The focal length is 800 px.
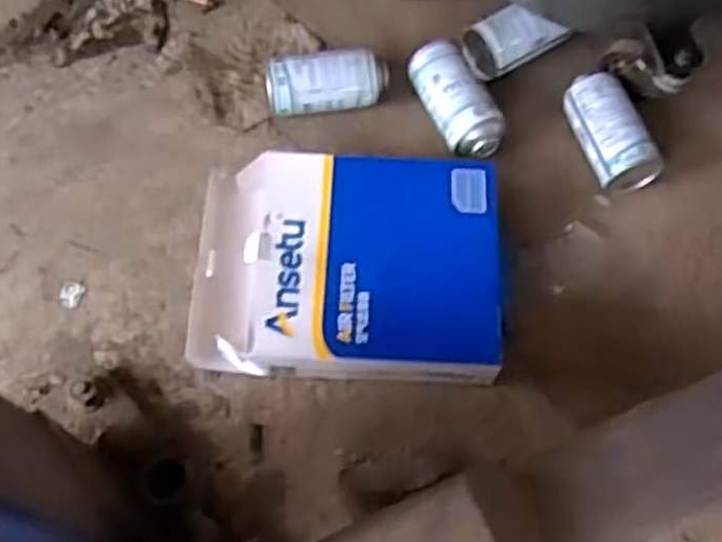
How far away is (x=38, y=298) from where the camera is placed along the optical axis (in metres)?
0.80

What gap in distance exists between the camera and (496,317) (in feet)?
2.47

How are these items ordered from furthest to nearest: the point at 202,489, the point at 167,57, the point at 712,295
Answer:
the point at 167,57, the point at 712,295, the point at 202,489

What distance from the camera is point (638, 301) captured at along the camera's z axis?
0.83 metres

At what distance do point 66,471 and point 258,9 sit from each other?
1.999ft

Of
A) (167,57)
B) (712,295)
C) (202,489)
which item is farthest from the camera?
(167,57)

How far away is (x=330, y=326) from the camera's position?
0.75m

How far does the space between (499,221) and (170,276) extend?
13.41 inches

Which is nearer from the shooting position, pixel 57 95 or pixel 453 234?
pixel 453 234

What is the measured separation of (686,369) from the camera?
80.2 centimetres

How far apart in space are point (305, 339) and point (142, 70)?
398mm

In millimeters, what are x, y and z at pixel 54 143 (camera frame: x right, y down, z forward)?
(-338, -141, 876)

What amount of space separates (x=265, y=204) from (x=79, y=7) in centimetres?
35.5

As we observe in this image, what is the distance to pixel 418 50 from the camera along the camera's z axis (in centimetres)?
88.9

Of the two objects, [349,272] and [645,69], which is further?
[645,69]

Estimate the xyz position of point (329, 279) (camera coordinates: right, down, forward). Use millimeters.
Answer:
(-31, 8, 772)

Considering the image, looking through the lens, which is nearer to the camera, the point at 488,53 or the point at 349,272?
the point at 349,272

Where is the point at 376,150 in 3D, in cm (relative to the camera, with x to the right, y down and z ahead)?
(1.7, -13.5, 90.0)

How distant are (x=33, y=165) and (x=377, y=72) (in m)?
0.39

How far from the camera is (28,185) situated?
0.85 metres

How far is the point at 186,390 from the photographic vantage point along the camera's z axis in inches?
30.55

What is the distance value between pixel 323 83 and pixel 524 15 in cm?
24.2

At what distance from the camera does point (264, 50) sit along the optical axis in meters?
0.94
